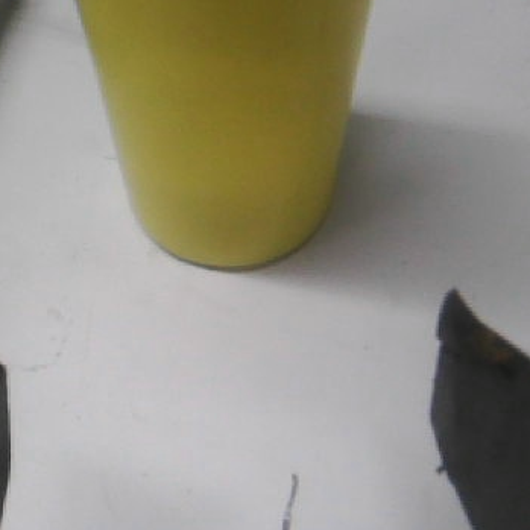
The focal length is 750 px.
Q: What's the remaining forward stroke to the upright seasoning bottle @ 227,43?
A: 4 cm
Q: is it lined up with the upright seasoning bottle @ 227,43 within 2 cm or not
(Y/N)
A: N
